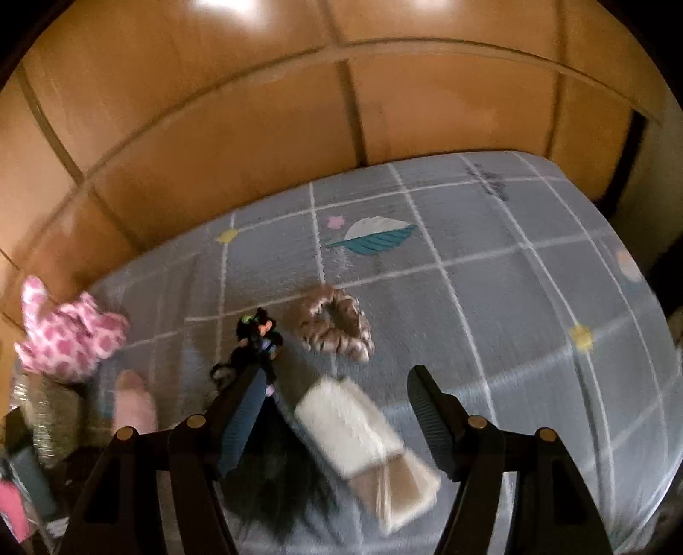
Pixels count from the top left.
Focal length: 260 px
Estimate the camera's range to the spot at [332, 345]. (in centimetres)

around 16.8 centimetres

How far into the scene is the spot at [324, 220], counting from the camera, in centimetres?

around 27.0 centimetres

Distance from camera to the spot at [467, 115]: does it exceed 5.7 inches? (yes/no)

yes

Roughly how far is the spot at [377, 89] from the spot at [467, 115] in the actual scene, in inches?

around 5.6 inches

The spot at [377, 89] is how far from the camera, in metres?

around 0.242 metres

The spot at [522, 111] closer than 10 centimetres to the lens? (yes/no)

no

